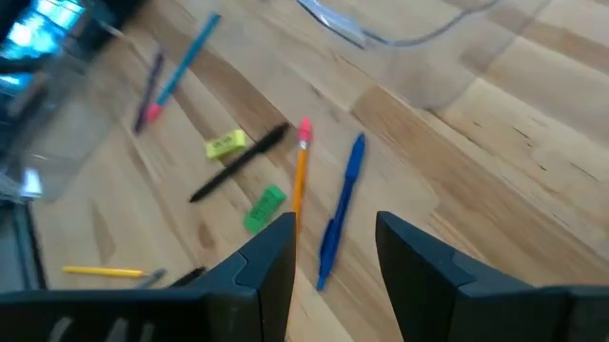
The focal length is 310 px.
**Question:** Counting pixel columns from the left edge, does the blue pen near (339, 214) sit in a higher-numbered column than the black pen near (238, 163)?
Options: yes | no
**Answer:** yes

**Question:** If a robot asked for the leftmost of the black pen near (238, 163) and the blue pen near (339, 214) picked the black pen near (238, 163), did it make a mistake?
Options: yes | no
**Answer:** no

